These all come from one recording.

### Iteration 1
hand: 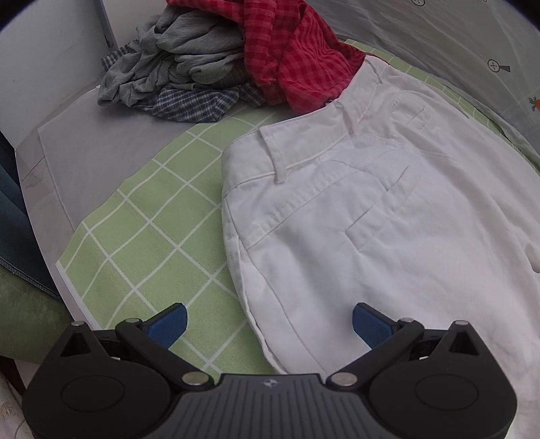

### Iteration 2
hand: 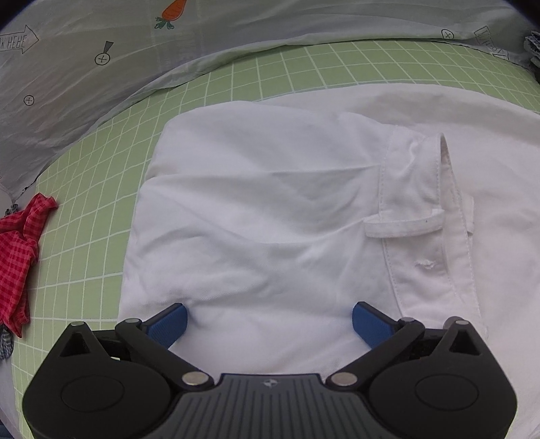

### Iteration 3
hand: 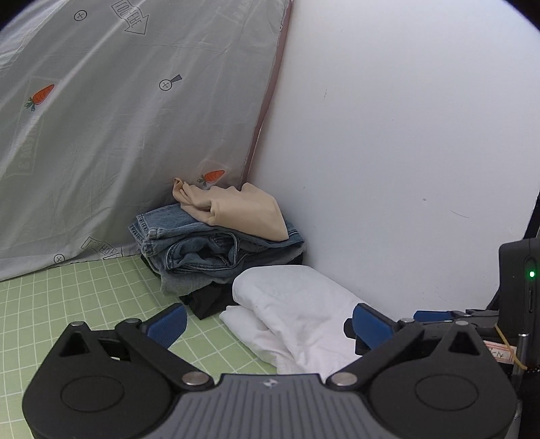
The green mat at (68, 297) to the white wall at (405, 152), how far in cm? 68.8 cm
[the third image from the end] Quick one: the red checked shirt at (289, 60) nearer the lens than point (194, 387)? No
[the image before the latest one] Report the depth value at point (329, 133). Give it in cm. 13.4 cm
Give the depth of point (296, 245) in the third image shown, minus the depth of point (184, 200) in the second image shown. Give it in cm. 38.9 cm
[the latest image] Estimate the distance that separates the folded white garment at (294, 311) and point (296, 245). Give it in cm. 18.8 cm
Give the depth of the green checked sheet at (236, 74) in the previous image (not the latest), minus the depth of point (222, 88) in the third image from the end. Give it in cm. 5.0 cm
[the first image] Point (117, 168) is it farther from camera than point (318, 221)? Yes
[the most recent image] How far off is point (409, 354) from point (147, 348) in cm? 9.1 cm
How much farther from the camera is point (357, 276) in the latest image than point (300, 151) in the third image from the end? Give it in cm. 32.0 cm
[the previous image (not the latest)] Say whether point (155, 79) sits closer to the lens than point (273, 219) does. No
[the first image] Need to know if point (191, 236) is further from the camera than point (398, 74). No
